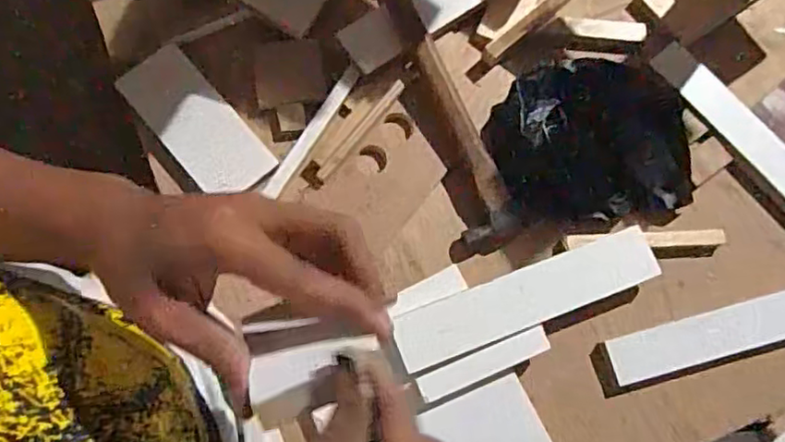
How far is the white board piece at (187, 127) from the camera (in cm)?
71.9
